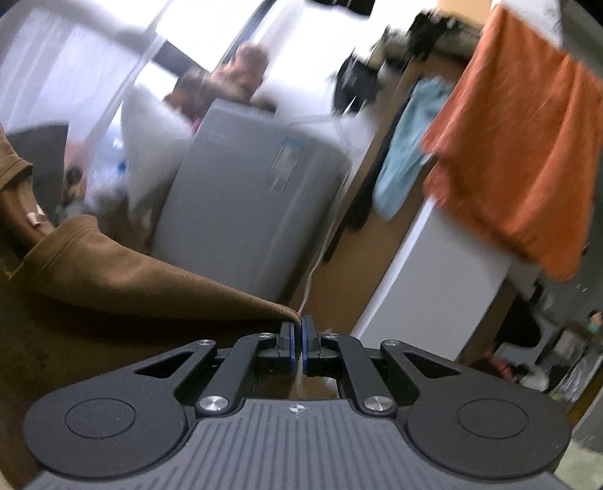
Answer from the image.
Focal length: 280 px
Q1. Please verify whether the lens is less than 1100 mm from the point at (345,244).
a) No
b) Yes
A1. b

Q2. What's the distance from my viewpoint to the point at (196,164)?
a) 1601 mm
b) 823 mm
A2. b

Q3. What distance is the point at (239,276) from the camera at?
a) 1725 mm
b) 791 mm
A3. b

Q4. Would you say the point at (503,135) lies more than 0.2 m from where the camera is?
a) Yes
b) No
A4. a

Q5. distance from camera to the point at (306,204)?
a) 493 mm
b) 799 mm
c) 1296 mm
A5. b

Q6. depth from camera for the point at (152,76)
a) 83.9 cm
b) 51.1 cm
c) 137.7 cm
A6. a

